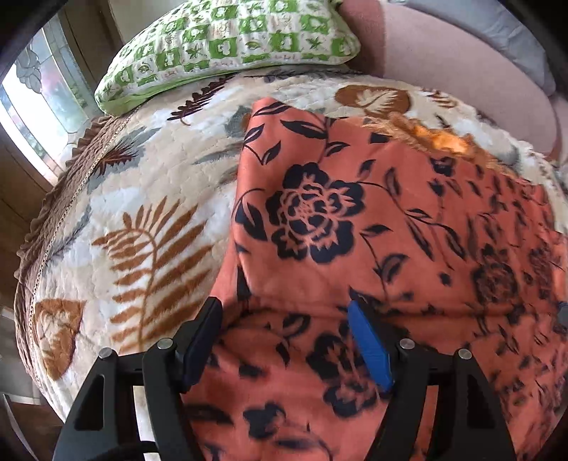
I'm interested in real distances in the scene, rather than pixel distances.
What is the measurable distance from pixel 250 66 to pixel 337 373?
1.343ft

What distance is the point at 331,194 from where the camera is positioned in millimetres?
154

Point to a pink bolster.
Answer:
(462,71)

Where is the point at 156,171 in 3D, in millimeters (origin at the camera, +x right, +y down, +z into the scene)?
(-144, -82, 209)

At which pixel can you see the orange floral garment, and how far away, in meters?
[355,220], 0.144 meters

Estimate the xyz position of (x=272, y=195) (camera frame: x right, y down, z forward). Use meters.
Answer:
(-0.008, -0.034, 0.151)

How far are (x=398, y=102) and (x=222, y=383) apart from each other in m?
0.399

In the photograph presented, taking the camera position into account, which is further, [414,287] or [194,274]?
[194,274]

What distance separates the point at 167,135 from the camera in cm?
24.3

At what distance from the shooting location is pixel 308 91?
258mm

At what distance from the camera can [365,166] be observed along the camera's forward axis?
159 mm

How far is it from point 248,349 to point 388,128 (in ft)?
0.769

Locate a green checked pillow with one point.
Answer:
(231, 43)

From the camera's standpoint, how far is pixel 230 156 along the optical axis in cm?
20.6

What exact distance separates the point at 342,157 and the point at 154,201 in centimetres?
18.0

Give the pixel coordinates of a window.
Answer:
(39, 106)

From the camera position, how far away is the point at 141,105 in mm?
299

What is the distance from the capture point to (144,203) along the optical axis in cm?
18.9

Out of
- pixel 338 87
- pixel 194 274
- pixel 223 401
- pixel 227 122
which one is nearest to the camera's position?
pixel 223 401

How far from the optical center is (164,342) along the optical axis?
0.070 metres

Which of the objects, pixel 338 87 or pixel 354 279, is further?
pixel 338 87

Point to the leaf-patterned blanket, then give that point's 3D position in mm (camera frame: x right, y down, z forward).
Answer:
(142, 220), at (-136, -23, 178)
